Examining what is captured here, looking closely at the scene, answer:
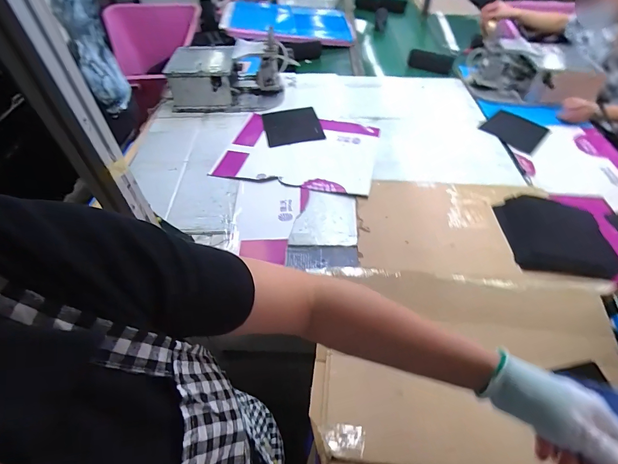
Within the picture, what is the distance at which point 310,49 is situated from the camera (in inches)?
62.44

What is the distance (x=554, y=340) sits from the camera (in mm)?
658

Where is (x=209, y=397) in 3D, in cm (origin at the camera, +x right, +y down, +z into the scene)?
(-7.3, 12.1, 24.3)

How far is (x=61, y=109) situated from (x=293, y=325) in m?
0.33

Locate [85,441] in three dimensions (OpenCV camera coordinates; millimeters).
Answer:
(-109, 102, 161)

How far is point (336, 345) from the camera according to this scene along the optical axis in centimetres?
35.6

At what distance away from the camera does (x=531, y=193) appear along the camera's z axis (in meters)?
0.95

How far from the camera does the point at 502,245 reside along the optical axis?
2.643 ft

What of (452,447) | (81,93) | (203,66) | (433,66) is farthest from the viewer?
(433,66)

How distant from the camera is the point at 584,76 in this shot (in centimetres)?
117.8

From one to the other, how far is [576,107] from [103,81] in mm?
1636

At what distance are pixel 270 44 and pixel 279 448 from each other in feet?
3.90

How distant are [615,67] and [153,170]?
177.2 centimetres

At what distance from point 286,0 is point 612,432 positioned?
2.45 meters

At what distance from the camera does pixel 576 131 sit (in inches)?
45.63

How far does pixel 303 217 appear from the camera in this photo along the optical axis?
881mm

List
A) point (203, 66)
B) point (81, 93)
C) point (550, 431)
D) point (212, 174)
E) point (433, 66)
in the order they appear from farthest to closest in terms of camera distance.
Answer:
point (433, 66) > point (203, 66) > point (212, 174) > point (81, 93) > point (550, 431)

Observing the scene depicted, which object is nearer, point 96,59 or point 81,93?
point 81,93

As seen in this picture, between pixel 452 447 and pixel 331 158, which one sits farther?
pixel 331 158

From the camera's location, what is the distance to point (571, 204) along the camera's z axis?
941mm

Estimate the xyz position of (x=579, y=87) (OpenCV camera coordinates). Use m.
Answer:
(0.985, -0.527, 1.207)

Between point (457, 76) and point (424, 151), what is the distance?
662 mm

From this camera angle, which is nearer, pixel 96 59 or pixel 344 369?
pixel 344 369
